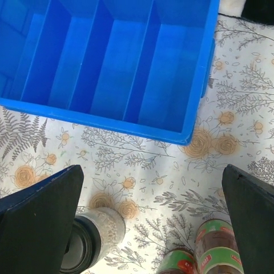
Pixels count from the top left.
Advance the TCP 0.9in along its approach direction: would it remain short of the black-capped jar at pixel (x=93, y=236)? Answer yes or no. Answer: no
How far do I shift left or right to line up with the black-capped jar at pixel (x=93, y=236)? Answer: 6.4cm to the left
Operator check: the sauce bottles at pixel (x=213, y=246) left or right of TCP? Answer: right
